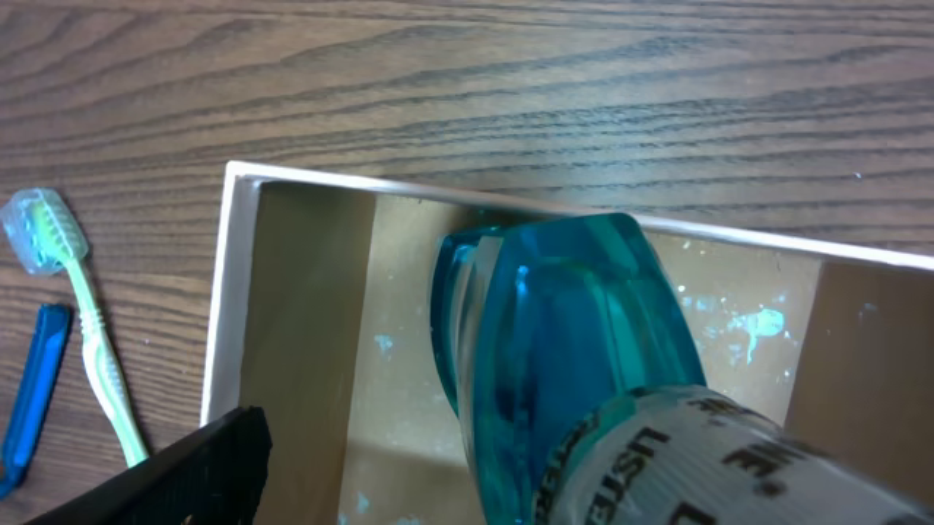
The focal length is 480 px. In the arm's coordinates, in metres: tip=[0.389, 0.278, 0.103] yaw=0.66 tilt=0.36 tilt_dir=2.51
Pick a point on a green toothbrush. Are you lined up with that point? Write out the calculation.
Green toothbrush: pixel (40, 225)
Spot straight below the gripper: (490, 320)
Gap right in the image ≈ -0.205 m
Gap up in the image ≈ 0.040 m
Image right, in the arm's axes = (cos(yaw), sin(yaw)) = (cos(0.66), sin(0.66)) = (0.790, 0.613)
Image up, in the arm's axes = (-sin(yaw), cos(yaw)) = (-0.613, 0.790)
Move = gap right × image right + gap up × image up = -0.205 × (0.790, 0.613) + 0.040 × (-0.613, 0.790) = (-0.186, -0.094) m
Target = tip + move = (0.389, 0.278) + (-0.186, -0.094) = (0.203, 0.184) m
Distance to move = √((-0.186)² + (-0.094)²) = 0.208 m
Lined up (within 0.02 m)? 0.208 ≥ 0.02, so no
